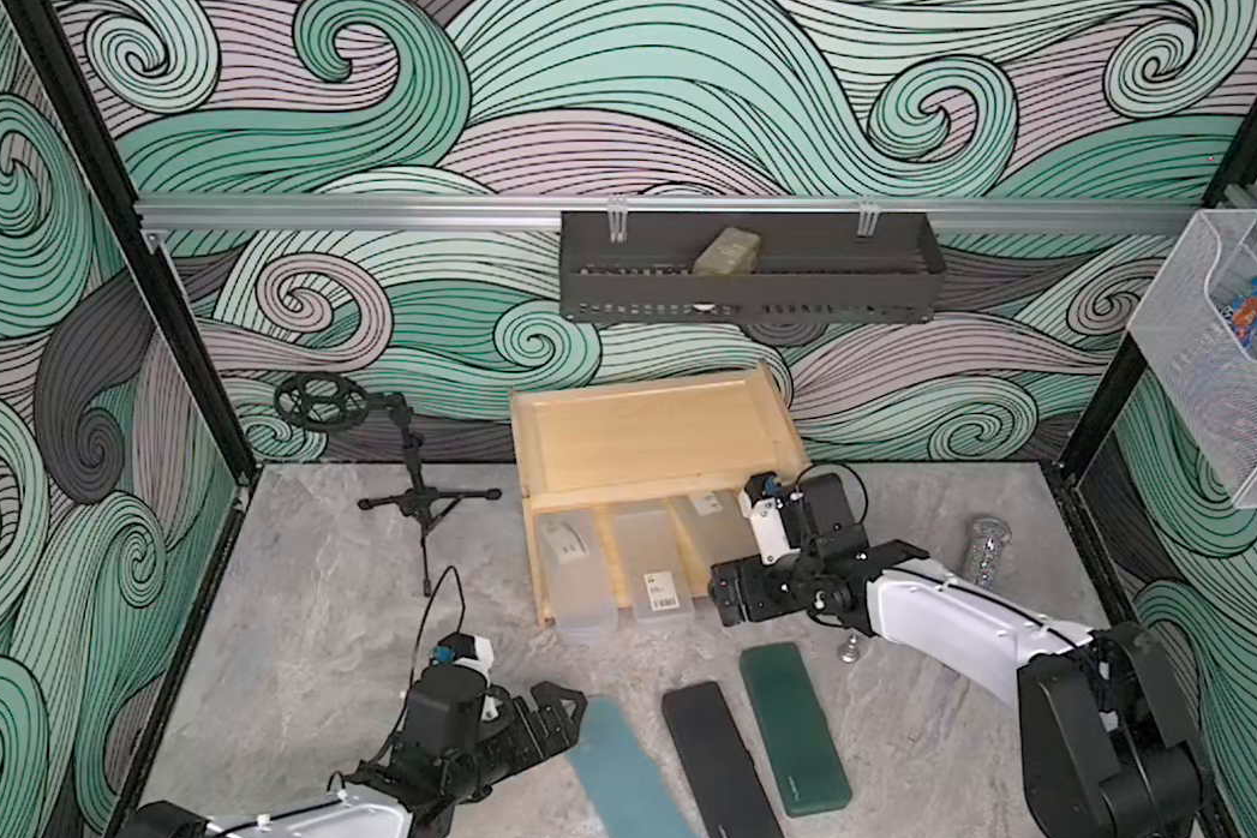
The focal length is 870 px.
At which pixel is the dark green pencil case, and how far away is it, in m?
(807, 758), 0.947 m
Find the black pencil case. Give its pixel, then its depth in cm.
(742, 820), 89.1 cm
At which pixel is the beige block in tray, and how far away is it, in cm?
(731, 251), 92.8 cm
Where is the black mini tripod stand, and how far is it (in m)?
(315, 400), 0.950 m
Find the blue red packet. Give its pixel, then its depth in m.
(1253, 312), 0.852 m
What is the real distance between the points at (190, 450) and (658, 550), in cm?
63.3
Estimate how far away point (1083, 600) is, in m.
1.092
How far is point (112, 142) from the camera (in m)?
0.917
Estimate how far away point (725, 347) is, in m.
1.137
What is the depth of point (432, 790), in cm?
71.5
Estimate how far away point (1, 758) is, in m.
0.795
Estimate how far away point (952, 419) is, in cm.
122.7
